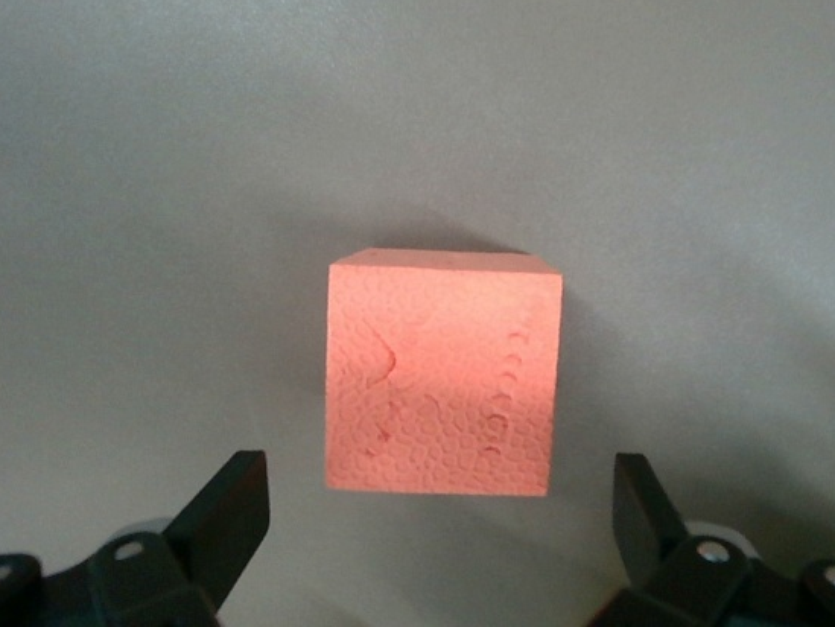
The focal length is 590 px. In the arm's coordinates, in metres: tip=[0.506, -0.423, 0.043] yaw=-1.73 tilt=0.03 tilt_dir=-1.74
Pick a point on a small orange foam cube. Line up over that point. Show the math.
Small orange foam cube: pixel (443, 372)
Spot straight below the gripper: (440, 491)
Error right in the image ~ 0.002 m
Error up in the image ~ 0.037 m
Image right, in the arm's axes = (cos(yaw), sin(yaw)) = (cos(-1.73), sin(-1.73)) = (-0.159, -0.987)
Image up, in the arm's axes = (-sin(yaw), cos(yaw)) = (0.987, -0.159)
Move = error right * image right + error up * image up = 0.002 * (-0.159, -0.987) + 0.037 * (0.987, -0.159) = (0.036, -0.008) m
New position = tip + move = (0.506, -0.423) + (0.036, -0.008) = (0.542, -0.431) m
Distance to move = sqrt(0.036**2 + (-0.008)**2) = 0.037 m
Lined up to begin with (within 0.02 m)? 0.037 >= 0.02, so no
